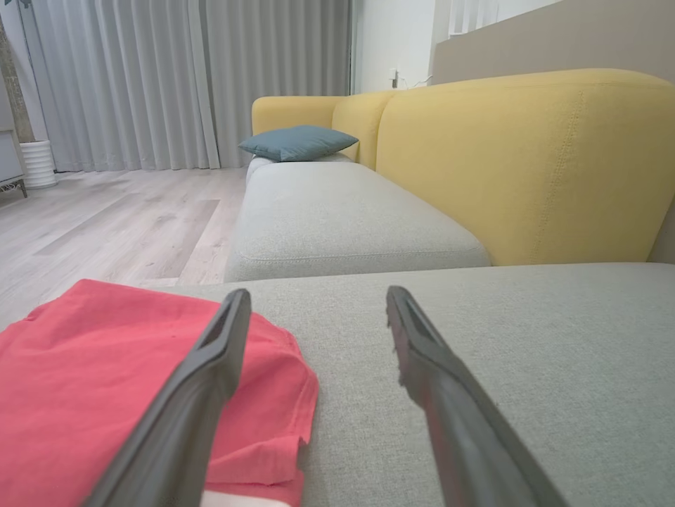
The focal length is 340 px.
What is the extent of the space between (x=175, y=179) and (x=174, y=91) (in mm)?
964

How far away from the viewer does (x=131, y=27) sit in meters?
3.034

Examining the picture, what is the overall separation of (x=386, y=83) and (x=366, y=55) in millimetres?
654

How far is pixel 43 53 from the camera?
9.734 feet

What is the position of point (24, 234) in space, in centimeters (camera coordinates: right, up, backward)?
(-165.7, 10.6, -167.7)

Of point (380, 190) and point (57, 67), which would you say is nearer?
point (380, 190)

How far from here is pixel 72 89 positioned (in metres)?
3.117

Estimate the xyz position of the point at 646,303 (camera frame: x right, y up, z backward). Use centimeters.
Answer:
(39.3, -6.3, -44.3)

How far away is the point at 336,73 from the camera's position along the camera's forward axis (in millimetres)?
3500

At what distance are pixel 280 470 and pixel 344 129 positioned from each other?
2274mm

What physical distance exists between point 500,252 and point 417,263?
21.6cm

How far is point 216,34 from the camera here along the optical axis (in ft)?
10.494

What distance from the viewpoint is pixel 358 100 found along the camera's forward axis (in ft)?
6.805

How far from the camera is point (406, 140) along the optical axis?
1317 mm

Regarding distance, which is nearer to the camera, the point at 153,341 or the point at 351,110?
the point at 153,341

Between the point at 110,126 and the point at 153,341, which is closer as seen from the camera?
the point at 153,341

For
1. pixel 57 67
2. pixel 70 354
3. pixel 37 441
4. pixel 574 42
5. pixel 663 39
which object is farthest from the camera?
pixel 57 67

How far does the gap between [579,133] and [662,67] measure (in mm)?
344

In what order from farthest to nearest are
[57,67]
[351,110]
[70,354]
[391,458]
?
[57,67], [351,110], [391,458], [70,354]

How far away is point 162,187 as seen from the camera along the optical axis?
2.742 m

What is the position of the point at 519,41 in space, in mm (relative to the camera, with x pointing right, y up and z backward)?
(607, 704, -1181)

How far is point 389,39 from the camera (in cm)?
235.3

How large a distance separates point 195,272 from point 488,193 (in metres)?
1.071
